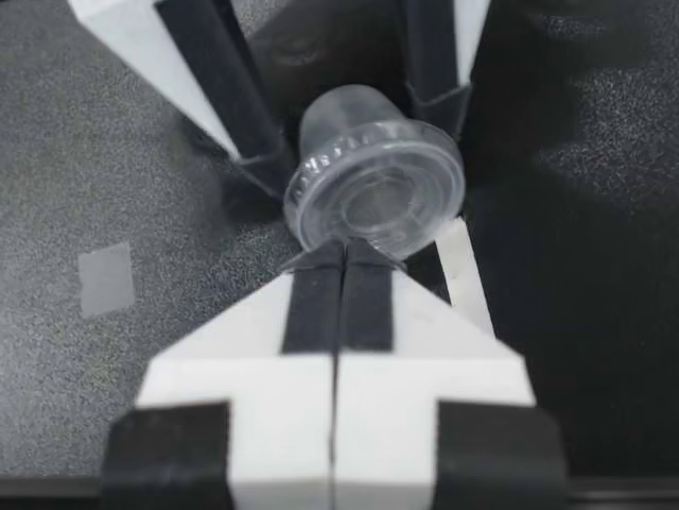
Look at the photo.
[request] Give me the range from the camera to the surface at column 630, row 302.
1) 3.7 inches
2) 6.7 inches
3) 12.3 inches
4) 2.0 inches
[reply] 2) 6.7 inches
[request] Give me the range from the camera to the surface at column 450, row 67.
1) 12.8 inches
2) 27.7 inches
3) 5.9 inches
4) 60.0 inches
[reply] 3) 5.9 inches
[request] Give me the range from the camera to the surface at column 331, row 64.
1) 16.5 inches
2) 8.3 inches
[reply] 2) 8.3 inches
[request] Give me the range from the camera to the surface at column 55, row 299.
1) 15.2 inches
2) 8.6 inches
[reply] 2) 8.6 inches
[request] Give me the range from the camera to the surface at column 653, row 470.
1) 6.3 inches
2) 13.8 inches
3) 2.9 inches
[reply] 1) 6.3 inches
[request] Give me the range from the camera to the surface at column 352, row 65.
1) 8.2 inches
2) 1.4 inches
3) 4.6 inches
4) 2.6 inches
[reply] 1) 8.2 inches
